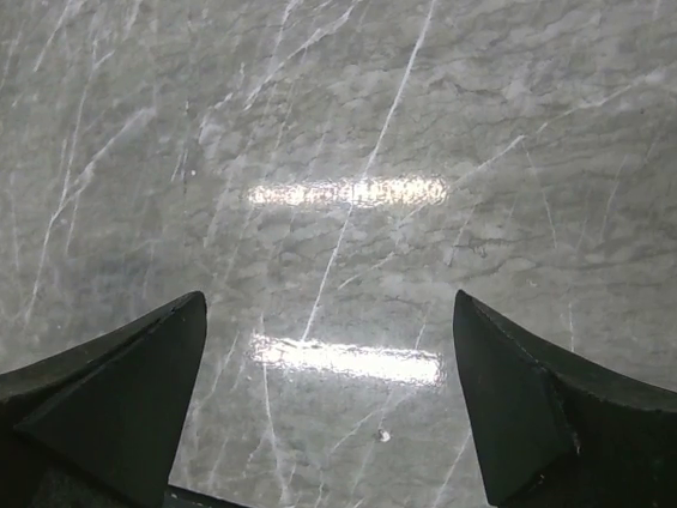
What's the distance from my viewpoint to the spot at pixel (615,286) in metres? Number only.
0.257
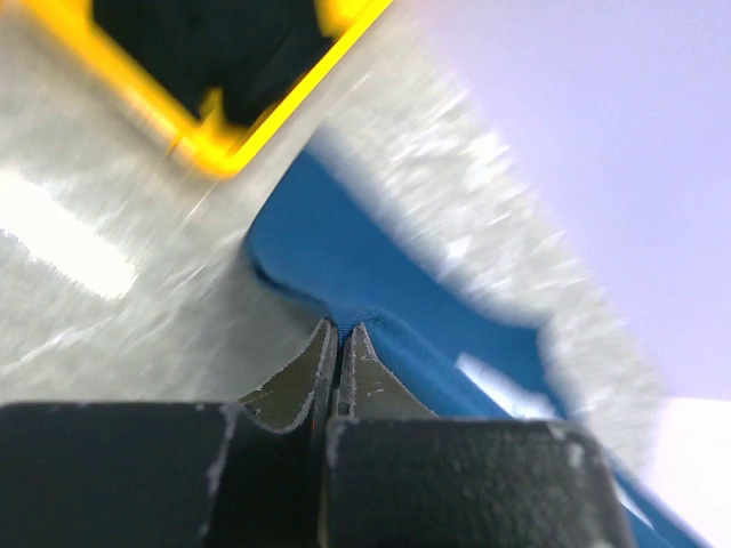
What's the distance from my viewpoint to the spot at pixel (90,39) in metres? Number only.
0.295
